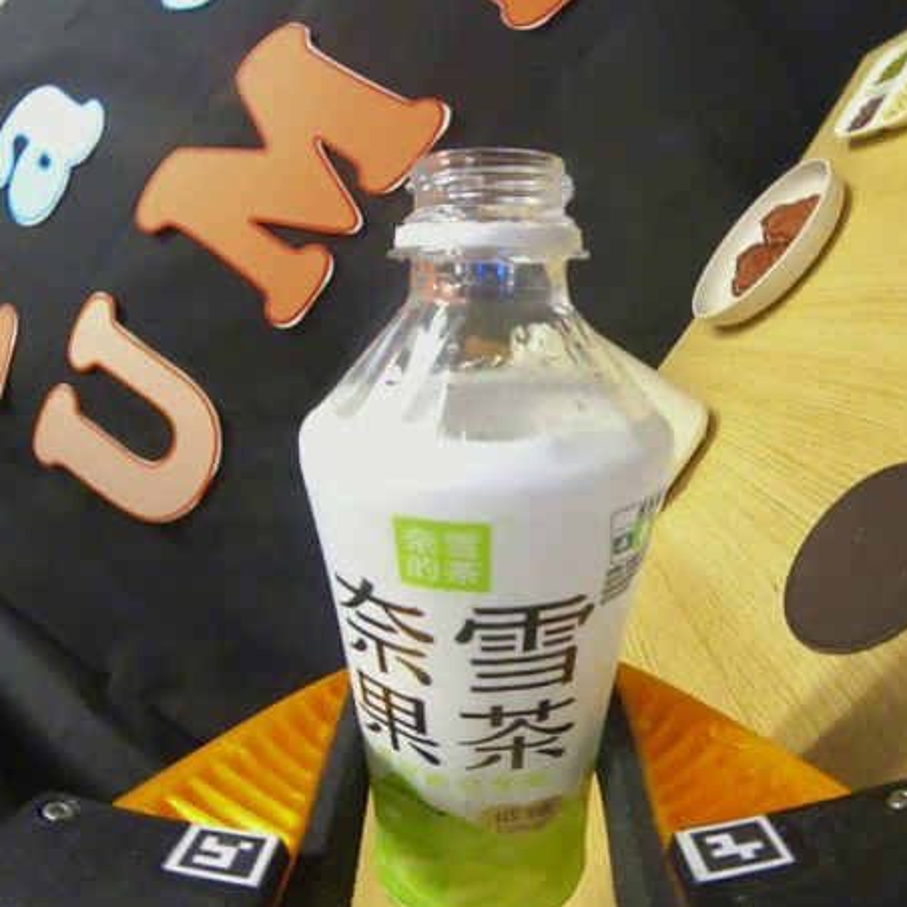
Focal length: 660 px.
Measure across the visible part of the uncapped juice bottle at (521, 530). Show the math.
True span ≈ 5.3 cm
Endpoints: (328, 569), (663, 503)
Apparent span = √((663 − 328)² + (569 − 503)²) = 341 px
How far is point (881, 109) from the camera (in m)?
0.479
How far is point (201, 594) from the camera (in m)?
0.813
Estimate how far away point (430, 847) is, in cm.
11.2
